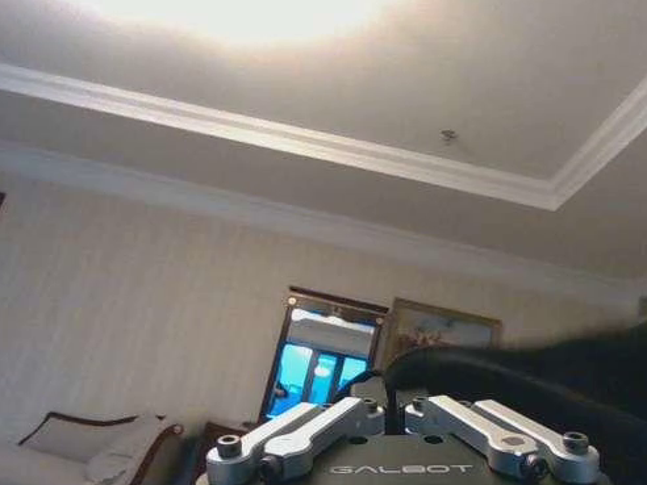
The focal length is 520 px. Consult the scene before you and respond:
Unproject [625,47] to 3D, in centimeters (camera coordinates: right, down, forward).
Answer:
(106.9, -69.0, 180.0)

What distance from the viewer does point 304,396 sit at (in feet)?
11.251

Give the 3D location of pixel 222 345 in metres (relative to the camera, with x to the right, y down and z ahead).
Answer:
(-0.692, 0.711, 3.603)

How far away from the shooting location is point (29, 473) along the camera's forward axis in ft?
9.198

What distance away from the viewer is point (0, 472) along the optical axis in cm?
280.0

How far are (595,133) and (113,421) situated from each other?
3301mm

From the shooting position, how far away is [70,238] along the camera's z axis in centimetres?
384.9

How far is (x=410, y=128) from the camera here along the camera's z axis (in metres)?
2.658

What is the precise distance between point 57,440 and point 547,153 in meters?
3.398

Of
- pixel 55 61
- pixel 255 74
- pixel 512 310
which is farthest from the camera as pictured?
pixel 512 310

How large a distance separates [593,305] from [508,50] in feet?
7.800

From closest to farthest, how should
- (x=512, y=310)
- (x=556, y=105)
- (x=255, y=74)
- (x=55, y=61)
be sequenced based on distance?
(x=556, y=105) → (x=255, y=74) → (x=55, y=61) → (x=512, y=310)

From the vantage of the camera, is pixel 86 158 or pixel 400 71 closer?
pixel 400 71

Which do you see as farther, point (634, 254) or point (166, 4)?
point (634, 254)

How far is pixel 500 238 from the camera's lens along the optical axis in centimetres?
344.4

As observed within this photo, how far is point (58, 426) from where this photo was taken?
3.390m

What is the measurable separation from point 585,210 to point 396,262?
1366 millimetres

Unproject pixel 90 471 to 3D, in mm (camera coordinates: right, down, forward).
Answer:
(-1332, 1309, 2965)

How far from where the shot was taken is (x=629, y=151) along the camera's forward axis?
7.108 ft

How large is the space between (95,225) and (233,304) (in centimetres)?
117.7

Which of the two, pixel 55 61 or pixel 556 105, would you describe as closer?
pixel 556 105

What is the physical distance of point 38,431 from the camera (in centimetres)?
338.6

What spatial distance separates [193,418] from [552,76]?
2.519 meters
